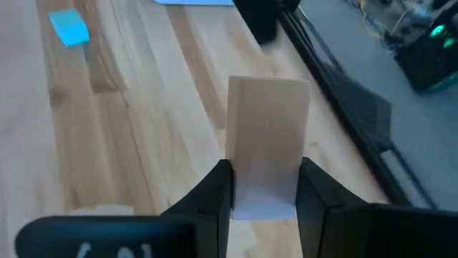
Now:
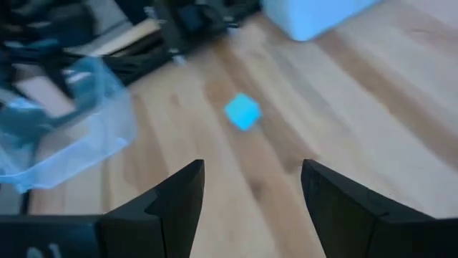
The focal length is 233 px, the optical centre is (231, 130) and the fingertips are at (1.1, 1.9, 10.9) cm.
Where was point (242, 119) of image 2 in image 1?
[67, 34]
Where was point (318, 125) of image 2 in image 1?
[137, 66]
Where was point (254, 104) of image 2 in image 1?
[85, 26]
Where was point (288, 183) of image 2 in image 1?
[91, 101]
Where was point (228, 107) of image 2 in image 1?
[55, 15]
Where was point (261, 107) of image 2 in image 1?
[92, 32]
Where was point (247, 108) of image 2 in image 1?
[78, 27]
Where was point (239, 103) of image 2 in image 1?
[69, 17]
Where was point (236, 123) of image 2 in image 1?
[58, 35]
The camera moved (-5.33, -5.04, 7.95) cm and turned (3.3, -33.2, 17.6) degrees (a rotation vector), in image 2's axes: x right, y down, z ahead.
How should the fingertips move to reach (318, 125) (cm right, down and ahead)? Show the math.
Match in image 1: (137, 66)
Lens distortion: small
Without the rotation = (137, 66) rotated by (-3.3, 33.2, -17.6) degrees = (264, 93)
Disparity in x = 264 − 318 = -54 px
Pixels from centre = 264 − 231 = 33 px
Depth = (focal length × move right − pixels from centre × move ahead) ÷ disparity = (233 × (-5.33) − 33 × 7.95) ÷ (-54) = (-1241.89 − 262.35) ÷ (-54) = -1504.24 ÷ (-54) = 27.9 cm
Right of the camera = (x − centre x) × depth ÷ focal length = (318 − 231) × 27.9 ÷ 233 = 10.4 cm
Down from the camera = (y − centre y) × depth ÷ focal length = (125 − 130) × 27.9 ÷ 233 = -0.6 cm
Offset = (right, down, depth) − fingertips = (10.4, -0.6, 27.9) − (1.1, 1.9, 10.9) = (9.3, -2.5, 17.0) cm
Between the fingers? no
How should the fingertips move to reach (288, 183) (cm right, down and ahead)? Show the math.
Match in image 1: (91, 101)
Lens distortion: small
Without the rotation = (91, 101) rotated by (-3.3, 33.2, -17.6) degrees = (238, 136)
Disparity in x = 238 − 288 = -50 px
Pixels from centre = 238 − 231 = 7 px
Depth = (focal length × move right − pixels from centre × move ahead) ÷ disparity = (233 × (-5.33) − 7 × 7.95) ÷ (-50) = (-1241.89 − 55.65) ÷ (-50) = -1297.54 ÷ (-50) = 26.0 cm
Right of the camera = (x − centre x) × depth ÷ focal length = (288 − 231) × 26.0 ÷ 233 = 6.4 cm
Down from the camera = (y − centre y) × depth ÷ focal length = (183 − 130) × 26.0 ÷ 233 = 5.9 cm
Offset = (right, down, depth) − fingertips = (6.4, 5.9, 26.0) − (1.1, 1.9, 10.9) = (5.3, 4.0, 15.1) cm
Between the fingers? no
